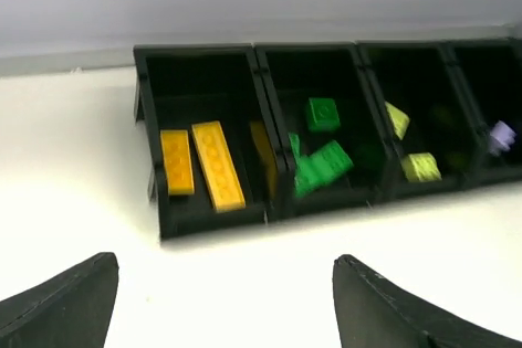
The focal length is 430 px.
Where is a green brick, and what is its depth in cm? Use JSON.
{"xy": [322, 112], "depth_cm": 49.8}
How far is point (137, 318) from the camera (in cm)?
39.8
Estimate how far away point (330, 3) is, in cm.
52.3
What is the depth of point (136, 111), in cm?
44.3
